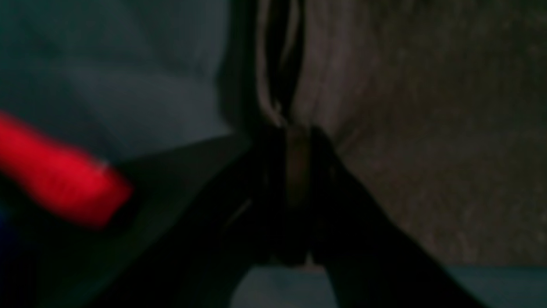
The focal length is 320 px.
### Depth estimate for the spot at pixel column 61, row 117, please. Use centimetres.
roughly 12.2 cm

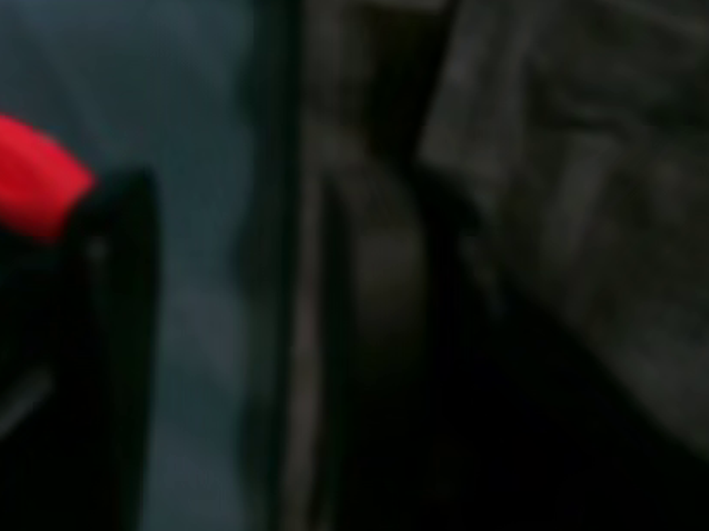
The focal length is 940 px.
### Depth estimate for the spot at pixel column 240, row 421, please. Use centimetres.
roughly 19.4 cm

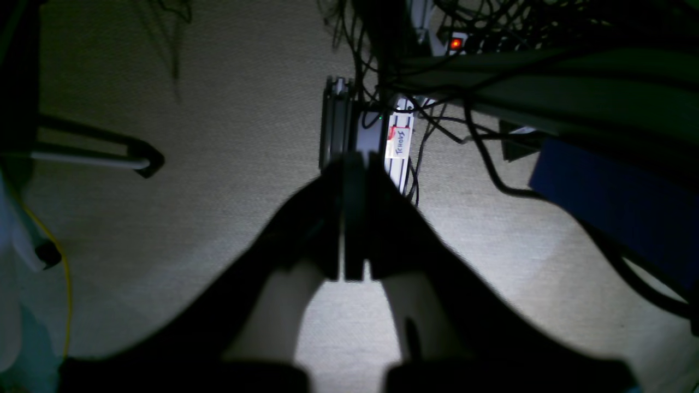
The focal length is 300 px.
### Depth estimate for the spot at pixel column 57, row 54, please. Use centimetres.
roughly 62.5 cm

